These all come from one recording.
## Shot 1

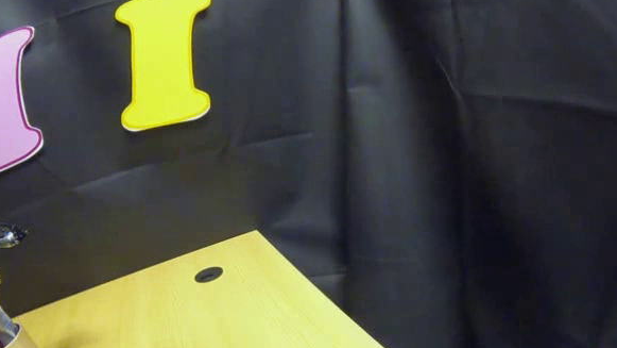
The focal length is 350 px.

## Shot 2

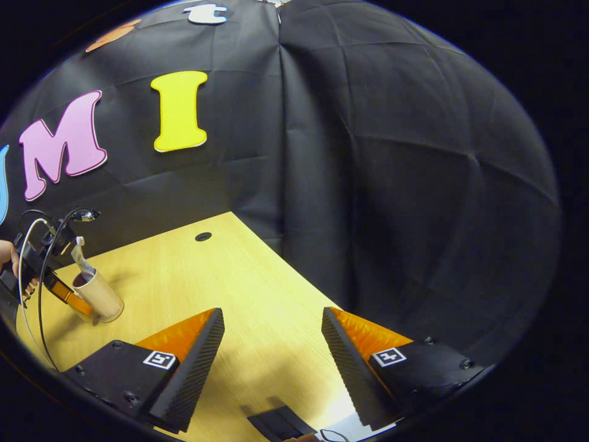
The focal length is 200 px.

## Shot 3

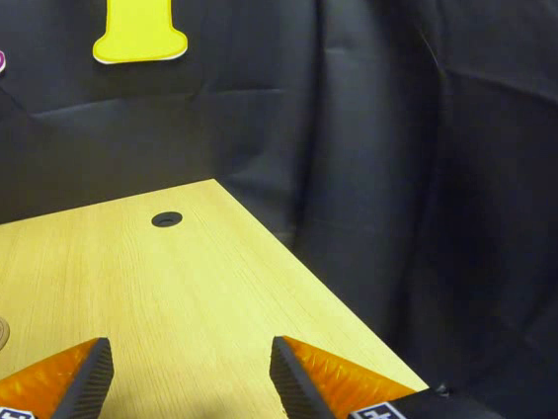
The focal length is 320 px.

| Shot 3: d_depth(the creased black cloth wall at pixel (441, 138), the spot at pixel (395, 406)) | 0.409 m. |
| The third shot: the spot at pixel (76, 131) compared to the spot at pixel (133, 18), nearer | The spot at pixel (133, 18). |
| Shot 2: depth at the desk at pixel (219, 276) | 0.366 m. |
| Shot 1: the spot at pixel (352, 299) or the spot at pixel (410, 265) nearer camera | The spot at pixel (410, 265). |
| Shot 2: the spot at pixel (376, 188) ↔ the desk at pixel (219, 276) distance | 0.452 m. |
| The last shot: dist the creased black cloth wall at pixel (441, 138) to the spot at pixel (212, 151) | 0.448 m. |
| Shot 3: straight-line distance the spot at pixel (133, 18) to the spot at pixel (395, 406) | 0.599 m. |
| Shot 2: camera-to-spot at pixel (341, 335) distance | 0.098 m. |
